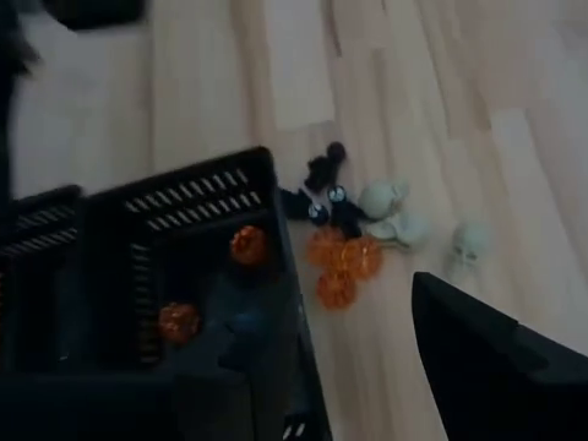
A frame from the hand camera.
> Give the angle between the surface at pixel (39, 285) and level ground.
Around 1°.
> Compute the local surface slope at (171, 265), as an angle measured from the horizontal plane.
Around 0°.
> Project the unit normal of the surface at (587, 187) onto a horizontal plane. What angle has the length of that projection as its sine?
Around 0°.
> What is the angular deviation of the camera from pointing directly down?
Around 22°.
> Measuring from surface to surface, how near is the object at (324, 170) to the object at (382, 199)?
Around 0.02 m.
